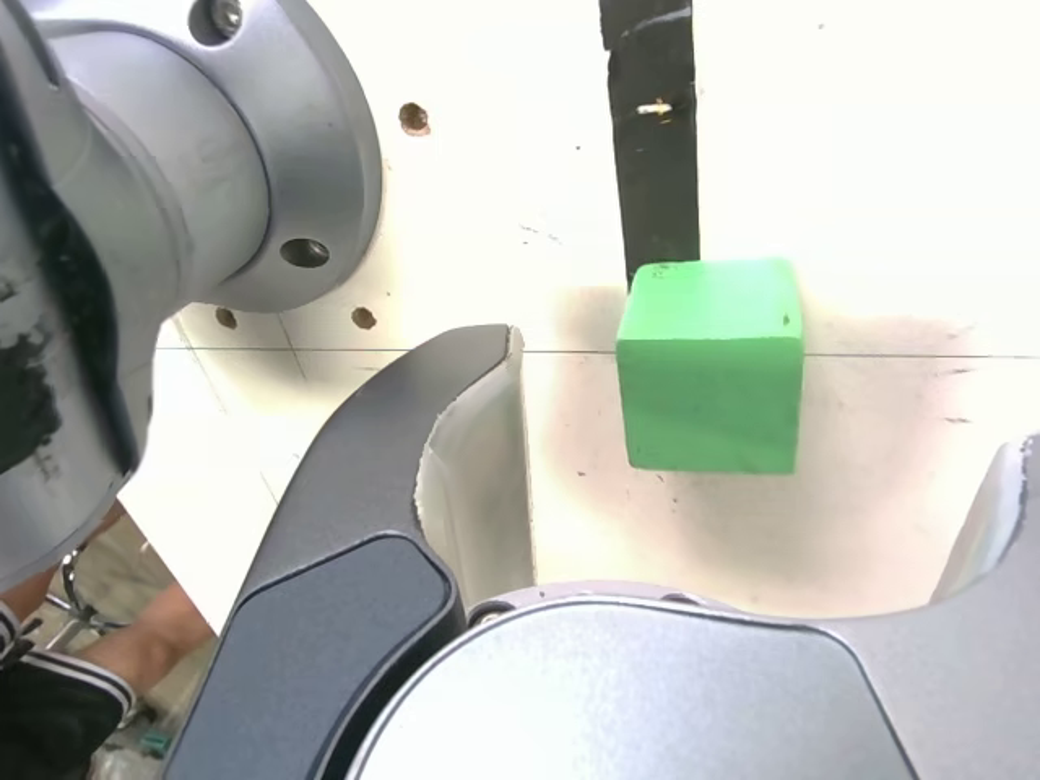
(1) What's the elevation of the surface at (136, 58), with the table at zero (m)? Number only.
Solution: 0.034
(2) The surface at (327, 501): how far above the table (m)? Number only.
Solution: 0.116
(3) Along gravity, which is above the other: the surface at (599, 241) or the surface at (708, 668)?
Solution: surface at (708, 668)
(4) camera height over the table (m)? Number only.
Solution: 0.162
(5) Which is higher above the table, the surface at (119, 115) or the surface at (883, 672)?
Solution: surface at (883, 672)
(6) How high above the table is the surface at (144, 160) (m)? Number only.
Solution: 0.056
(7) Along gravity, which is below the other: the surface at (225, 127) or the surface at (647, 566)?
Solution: surface at (647, 566)
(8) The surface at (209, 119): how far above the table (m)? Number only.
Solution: 0.033
